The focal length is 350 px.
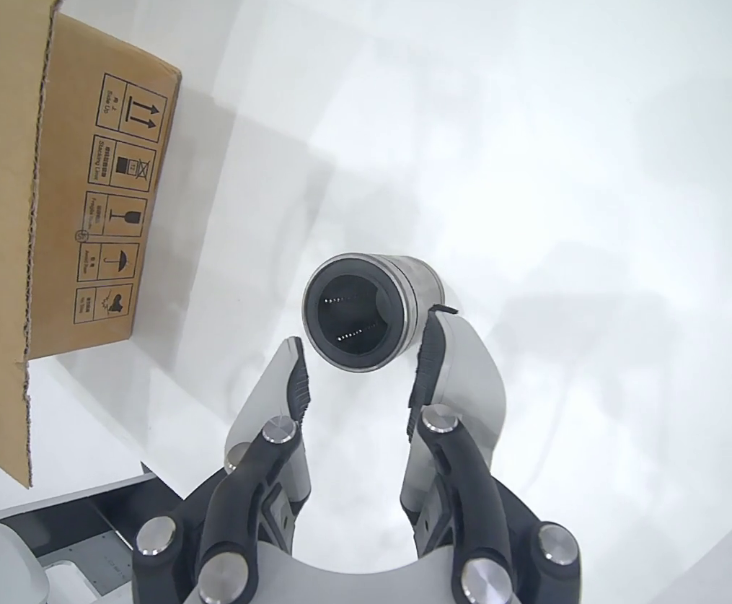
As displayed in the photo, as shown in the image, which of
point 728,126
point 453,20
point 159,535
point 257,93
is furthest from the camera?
point 257,93

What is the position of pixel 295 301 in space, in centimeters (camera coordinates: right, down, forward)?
(-5.0, 0.3, 24.7)

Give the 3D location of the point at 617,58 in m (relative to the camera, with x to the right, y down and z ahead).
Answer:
(0.114, -0.110, 0.158)

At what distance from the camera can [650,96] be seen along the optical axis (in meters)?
0.155

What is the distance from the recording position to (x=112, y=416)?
1.196 ft

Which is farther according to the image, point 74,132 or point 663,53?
point 74,132

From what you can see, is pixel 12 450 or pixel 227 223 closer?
pixel 12 450

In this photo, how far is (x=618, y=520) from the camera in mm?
182

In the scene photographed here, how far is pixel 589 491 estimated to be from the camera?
0.186m

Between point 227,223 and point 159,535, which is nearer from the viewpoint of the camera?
point 159,535

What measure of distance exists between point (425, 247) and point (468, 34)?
0.364ft

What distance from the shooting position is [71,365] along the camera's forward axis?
1.264 feet

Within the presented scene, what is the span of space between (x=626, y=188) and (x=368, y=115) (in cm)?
13.9

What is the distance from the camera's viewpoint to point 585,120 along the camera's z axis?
16.7cm

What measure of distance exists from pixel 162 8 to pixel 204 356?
0.274m

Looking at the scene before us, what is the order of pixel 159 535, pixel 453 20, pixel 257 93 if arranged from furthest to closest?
1. pixel 257 93
2. pixel 453 20
3. pixel 159 535

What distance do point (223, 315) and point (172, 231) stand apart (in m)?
0.084

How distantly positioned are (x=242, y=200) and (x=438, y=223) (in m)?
0.143

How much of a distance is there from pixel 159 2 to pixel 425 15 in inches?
8.57

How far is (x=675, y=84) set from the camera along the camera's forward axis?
0.495 feet

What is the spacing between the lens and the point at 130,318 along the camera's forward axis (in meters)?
0.318

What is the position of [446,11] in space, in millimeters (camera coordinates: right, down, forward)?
(42, -150, 184)

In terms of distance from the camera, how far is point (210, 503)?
0.229 feet
